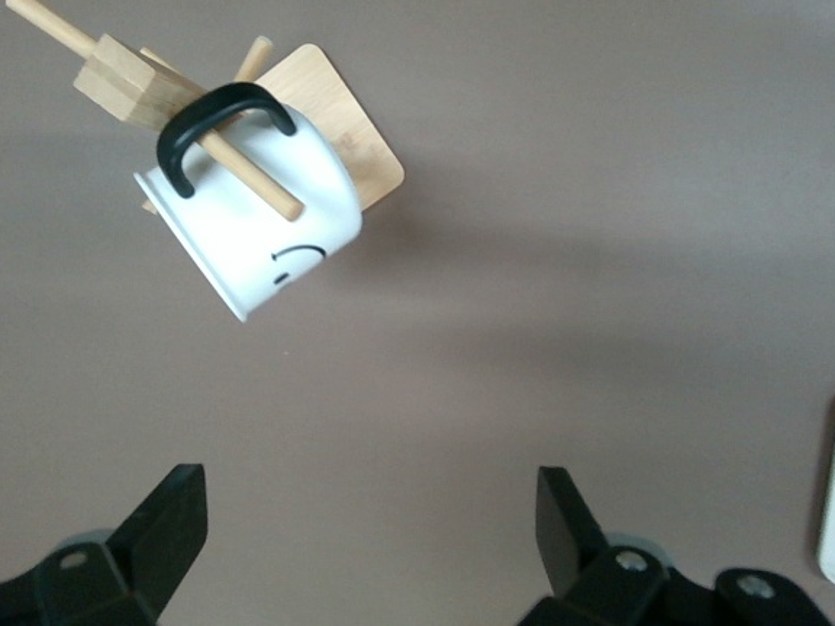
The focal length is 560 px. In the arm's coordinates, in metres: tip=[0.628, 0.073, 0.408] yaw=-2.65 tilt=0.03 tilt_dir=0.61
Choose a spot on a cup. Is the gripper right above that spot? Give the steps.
Cup: pixel (252, 213)
Where the gripper would land: (409, 308)
Error right in the image: about -0.066 m
Error up in the image: about 0.086 m
Image right, in the arm's axes = (cos(yaw), sin(yaw)) = (cos(-2.65), sin(-2.65)) = (-0.882, -0.472)
Image up, in the arm's axes = (-sin(yaw), cos(yaw)) = (0.472, -0.882)
Move = error right * image right + error up * image up = -0.066 * (-0.882, -0.472) + 0.086 * (0.472, -0.882) = (0.099, -0.045) m
Goal = tip + move = (0.628, 0.073) + (0.099, -0.045) = (0.727, 0.028) m
Distance to move = sqrt(0.099^2 + (-0.045)^2) = 0.109 m
Lined up (within 0.02 m)? 0.109 >= 0.02, so no
